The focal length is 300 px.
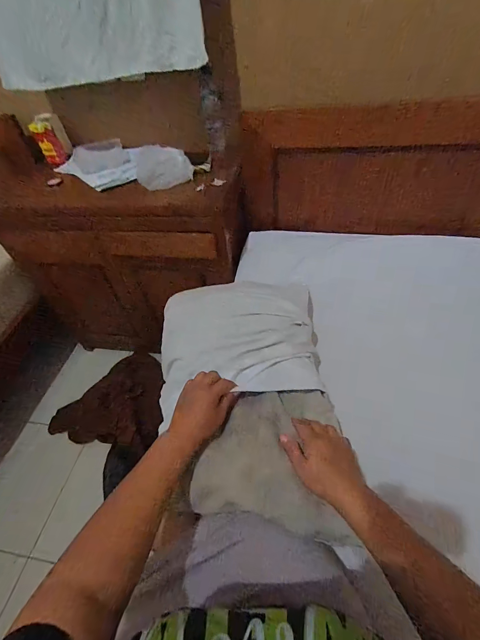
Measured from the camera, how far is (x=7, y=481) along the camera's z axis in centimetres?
101.5

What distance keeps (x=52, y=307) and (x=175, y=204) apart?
760 mm

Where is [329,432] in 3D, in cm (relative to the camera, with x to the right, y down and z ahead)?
(13.3, 16.6, 43.9)

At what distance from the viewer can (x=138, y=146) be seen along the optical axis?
1.041 m

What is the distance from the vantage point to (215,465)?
418 mm

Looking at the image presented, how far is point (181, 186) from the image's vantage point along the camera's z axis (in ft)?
2.860

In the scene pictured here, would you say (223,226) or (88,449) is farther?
(88,449)

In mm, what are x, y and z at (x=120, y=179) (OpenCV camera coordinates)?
(-365, -430, 910)

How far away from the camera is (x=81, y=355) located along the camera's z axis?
138.8 cm

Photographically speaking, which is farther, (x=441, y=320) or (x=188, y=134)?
(x=188, y=134)

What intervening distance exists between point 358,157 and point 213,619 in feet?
3.565

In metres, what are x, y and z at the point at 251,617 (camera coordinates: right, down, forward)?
(0.010, 0.248, 0.247)

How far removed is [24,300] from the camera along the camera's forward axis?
3.742ft

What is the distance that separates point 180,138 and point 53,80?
1.254 feet

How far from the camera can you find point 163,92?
93.9 centimetres

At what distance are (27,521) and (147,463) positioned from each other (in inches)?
37.24

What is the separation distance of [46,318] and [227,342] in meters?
1.022

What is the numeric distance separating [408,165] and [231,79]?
60.3cm

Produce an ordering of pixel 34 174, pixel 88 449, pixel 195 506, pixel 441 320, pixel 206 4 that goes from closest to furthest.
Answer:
pixel 195 506 < pixel 441 320 < pixel 206 4 < pixel 88 449 < pixel 34 174

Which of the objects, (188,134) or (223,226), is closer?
(223,226)

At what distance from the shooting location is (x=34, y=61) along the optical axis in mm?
823

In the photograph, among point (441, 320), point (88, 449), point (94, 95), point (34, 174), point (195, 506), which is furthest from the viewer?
point (34, 174)

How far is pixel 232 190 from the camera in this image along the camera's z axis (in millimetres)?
878
